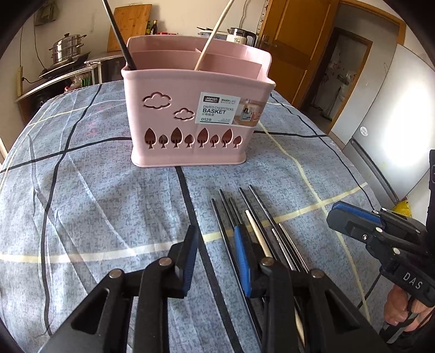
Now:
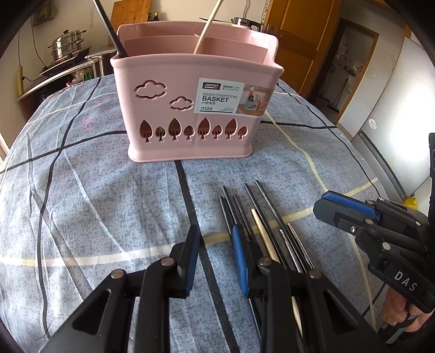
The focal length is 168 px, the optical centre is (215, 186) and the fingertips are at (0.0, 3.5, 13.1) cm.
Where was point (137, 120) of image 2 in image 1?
[143, 128]
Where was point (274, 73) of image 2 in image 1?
[267, 88]
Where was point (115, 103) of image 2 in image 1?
[118, 110]
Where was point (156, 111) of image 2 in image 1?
[161, 120]
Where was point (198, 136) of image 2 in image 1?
[197, 145]
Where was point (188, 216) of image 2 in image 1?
[188, 215]
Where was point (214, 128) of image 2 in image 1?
[212, 137]
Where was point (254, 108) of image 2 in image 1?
[248, 119]
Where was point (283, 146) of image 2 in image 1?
[274, 154]
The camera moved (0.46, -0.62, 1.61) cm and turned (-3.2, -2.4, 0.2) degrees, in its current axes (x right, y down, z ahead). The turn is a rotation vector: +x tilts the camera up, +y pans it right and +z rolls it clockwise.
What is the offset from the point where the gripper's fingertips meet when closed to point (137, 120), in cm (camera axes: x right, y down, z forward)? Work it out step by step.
Match in image 1: (143, 128)
Lens distortion: too large to triangulate
Depth by eye ≈ 12.9 cm
Right of the camera ≈ -6.9 cm
Down from the camera ≈ -5.8 cm
Offset = (right, down, depth) − fingertips = (-6.9, -5.8, 12.9) − (0.0, 3.5, 13.1) = (-6.9, -9.3, -0.2) cm
Between the fingers? no
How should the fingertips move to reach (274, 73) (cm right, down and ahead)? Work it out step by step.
Match in image 1: (267, 88)
Lens distortion: too large to triangulate
Depth by eye ≈ 11.1 cm
Right of the camera ≈ 5.0 cm
Down from the camera ≈ -9.5 cm
Offset = (right, down, depth) − fingertips = (5.0, -9.5, 11.1) − (0.0, 3.5, 13.1) = (5.0, -13.0, -2.0) cm
Between the fingers? no
